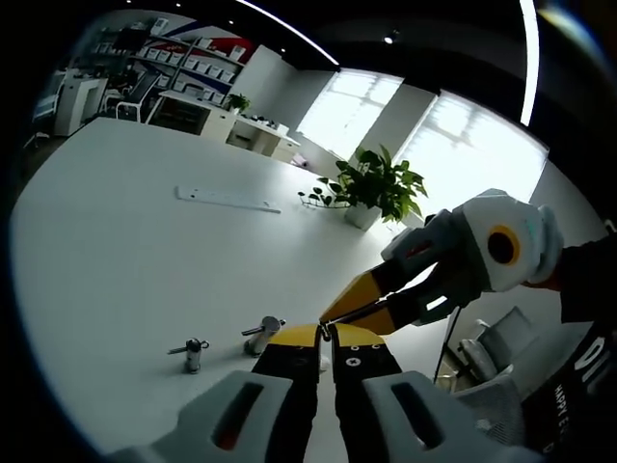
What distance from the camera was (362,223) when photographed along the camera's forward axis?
0.860 meters

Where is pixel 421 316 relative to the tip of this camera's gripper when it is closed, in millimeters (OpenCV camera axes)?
(72, 4, 18)

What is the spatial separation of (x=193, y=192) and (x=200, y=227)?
5.12 inches

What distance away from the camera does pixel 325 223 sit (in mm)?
701

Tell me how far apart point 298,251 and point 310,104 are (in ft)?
14.515

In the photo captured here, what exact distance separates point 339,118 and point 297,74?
2.631 metres

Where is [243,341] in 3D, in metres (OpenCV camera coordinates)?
(-0.097, 0.131, 0.212)

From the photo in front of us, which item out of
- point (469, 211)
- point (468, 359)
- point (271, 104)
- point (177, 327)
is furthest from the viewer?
point (271, 104)

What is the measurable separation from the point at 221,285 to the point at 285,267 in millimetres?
144

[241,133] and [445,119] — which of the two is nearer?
[445,119]

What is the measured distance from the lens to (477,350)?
1.158 m

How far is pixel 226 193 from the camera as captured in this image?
1.571 feet

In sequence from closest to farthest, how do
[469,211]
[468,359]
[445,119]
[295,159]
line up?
[469,211] < [468,359] < [445,119] < [295,159]

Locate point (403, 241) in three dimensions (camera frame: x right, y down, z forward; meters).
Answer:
(0.060, 0.005, 0.143)

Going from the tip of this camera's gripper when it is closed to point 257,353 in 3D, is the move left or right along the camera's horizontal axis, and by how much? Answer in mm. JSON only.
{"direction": "left", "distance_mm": 80}

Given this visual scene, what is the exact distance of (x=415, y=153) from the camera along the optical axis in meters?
2.359

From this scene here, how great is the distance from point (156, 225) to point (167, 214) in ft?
0.134

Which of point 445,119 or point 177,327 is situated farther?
point 445,119

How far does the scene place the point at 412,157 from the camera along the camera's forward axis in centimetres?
239.1

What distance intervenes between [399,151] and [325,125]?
1.741m

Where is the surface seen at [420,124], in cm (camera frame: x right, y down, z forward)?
(136.7, -153.2, 230.2)

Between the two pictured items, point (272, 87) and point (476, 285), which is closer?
point (476, 285)

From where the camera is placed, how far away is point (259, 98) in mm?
4286

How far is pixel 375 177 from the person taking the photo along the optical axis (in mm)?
773

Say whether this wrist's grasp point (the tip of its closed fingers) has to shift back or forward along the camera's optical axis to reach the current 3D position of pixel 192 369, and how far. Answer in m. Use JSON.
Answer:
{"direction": "forward", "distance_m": 0.023}

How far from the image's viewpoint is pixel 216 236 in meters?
0.336

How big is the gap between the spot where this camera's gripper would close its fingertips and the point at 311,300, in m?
0.241
